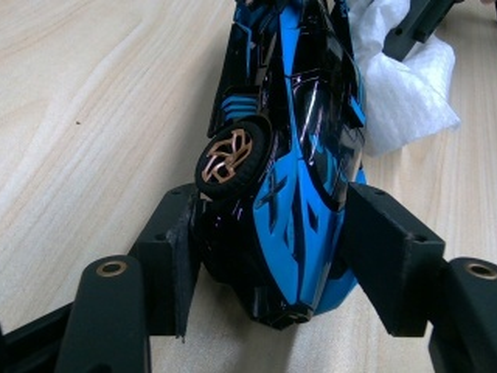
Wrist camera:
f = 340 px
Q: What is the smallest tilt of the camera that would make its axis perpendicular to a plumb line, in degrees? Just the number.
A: 57
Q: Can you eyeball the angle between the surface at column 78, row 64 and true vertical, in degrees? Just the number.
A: 90
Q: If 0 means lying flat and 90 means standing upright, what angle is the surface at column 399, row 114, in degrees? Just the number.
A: 68
